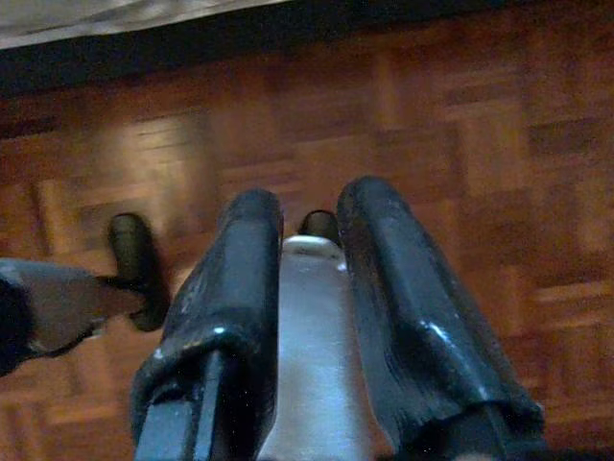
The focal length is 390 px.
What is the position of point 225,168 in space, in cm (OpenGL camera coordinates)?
(-13.8, 10.3, -66.7)

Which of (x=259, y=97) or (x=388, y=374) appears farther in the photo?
(x=259, y=97)

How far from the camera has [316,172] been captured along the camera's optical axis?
0.67 metres

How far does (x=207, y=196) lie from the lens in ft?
2.21

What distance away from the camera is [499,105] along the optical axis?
66.9cm

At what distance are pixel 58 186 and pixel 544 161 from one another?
0.85 meters

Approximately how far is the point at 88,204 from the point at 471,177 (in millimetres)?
672

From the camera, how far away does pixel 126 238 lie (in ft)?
2.10

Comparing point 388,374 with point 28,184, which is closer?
point 388,374

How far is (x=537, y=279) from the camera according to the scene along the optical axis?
0.70 metres

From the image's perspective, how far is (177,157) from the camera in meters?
0.67

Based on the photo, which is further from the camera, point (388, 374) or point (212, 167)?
point (212, 167)

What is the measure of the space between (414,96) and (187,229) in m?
0.46

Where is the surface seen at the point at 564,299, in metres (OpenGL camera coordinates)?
(0.477, -0.130, -0.709)

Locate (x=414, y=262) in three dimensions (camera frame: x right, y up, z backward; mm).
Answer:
(18, -6, -62)

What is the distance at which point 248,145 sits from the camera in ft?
2.17

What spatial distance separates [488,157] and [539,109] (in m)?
0.12

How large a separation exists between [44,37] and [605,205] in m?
0.91

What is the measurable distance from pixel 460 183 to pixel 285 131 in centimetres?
32.1

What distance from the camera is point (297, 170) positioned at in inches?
26.16

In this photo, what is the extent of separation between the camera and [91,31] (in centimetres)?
50.0
